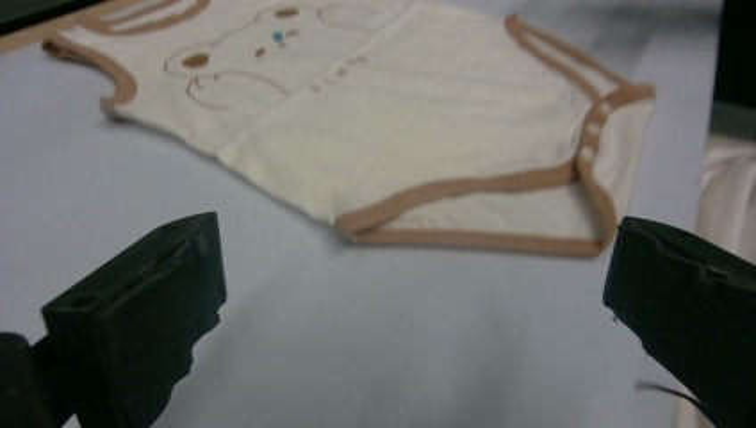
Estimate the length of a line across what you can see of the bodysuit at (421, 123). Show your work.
Physical span: about 35.1 cm
Edges: (100, 104), (641, 137)
Span in the image = sqrt((641 - 100)^2 + (137 - 104)^2) = 542 px
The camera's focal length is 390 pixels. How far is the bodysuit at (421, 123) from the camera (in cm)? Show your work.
Distance = focal length * physical span / span in the image = 390 * 35.1 / 542 = 25.3 cm
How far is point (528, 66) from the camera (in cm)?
29.8
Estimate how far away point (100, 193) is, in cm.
20.9
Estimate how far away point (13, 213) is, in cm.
20.0
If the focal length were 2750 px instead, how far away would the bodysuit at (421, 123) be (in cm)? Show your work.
Distance = focal length * physical span / span in the image = 2750 * 35.1 / 542 = 178.1 cm
